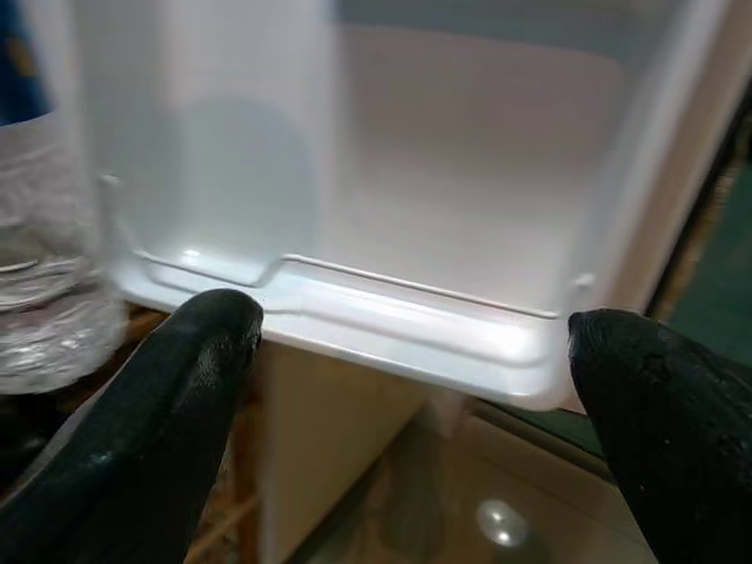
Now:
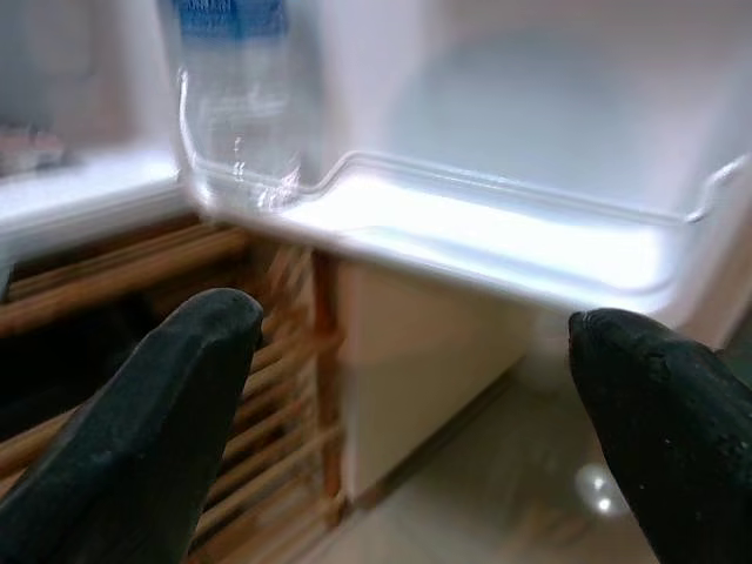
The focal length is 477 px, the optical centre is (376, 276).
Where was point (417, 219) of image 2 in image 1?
[337, 312]
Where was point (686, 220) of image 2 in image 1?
[550, 316]
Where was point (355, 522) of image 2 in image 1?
out of view
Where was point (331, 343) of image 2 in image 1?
[247, 415]
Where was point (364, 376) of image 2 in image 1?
[280, 444]
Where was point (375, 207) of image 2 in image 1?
[299, 302]
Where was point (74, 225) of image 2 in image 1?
out of view
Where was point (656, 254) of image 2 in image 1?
[527, 339]
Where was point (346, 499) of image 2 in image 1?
out of view
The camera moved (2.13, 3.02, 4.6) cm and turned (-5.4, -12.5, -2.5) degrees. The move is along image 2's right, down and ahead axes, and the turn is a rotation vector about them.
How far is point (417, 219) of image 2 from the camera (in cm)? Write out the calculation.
Same point in image 1: (337, 312)
Lens distortion: small
Without the rotation = (337, 312) rotated by (5.4, 12.5, 2.5) degrees = (441, 267)
Parallax in y = 267 - 219 = 48 px
Pixels from centre = 267 - 276 = -9 px
Depth = (focal length * move down - pixels from centre * move ahead) / parallax = (477 * 3.02 - (-9) * 4.6) / 48 = (1440.54 - (-41.4)) / 48 = 1481.94 / 48 = 30.9 cm
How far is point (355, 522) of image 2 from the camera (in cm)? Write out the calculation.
Same point in image 1: out of view, so can't triangulate
Depth: about 84.6 cm
